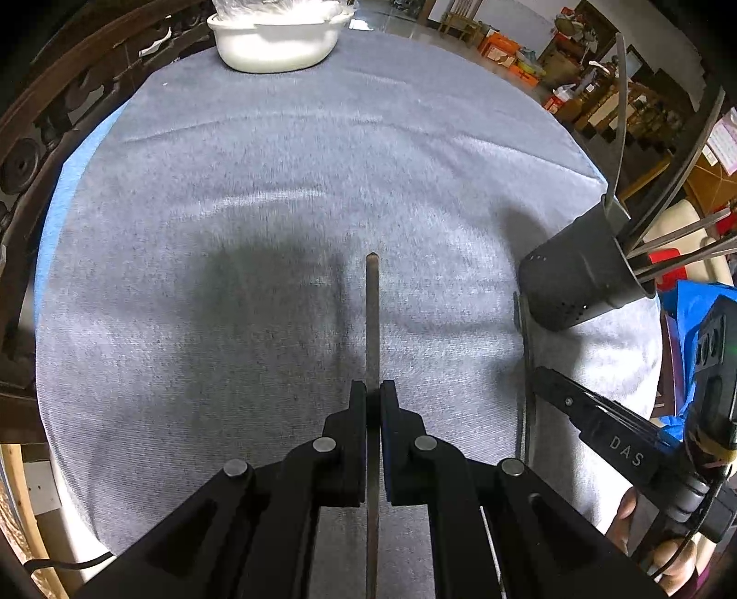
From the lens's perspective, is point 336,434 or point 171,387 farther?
point 171,387

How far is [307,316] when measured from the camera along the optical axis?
6.25 inches

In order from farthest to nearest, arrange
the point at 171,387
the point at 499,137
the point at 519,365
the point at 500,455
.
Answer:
the point at 499,137
the point at 519,365
the point at 500,455
the point at 171,387

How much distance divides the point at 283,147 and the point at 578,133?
312.8 cm

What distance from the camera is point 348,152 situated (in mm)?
206

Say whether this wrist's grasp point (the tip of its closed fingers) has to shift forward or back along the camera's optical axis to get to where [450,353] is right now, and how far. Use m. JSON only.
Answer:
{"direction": "forward", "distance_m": 0.044}

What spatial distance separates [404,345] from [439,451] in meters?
0.098

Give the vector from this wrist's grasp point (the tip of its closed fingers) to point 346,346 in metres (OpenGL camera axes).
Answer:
(-0.012, 0.018, -0.029)

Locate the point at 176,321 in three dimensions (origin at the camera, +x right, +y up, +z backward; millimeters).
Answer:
(-110, -3, -137)

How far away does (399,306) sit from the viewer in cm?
17.5

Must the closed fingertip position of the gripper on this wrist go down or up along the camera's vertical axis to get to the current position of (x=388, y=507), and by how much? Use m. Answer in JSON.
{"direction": "down", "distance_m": 0.074}

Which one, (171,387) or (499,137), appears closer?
(171,387)

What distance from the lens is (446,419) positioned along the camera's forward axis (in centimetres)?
16.1

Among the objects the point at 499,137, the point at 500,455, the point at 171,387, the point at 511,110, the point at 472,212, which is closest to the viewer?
the point at 171,387

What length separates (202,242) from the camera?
155 millimetres

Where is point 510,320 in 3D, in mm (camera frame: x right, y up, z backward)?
(108, -3, -195)

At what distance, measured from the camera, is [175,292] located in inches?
5.56

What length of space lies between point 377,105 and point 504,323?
9.86 inches

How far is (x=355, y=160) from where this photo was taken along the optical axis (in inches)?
8.06

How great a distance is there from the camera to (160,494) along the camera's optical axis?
4.02 inches

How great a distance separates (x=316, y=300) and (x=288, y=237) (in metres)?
0.046

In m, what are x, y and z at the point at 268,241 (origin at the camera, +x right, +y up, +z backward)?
(-0.062, 0.047, -0.166)

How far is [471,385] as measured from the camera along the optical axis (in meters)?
0.171

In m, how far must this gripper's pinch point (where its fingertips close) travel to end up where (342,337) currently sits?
0.040

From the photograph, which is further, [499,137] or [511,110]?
[511,110]

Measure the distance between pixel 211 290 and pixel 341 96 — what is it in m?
0.243

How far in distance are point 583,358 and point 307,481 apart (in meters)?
0.263
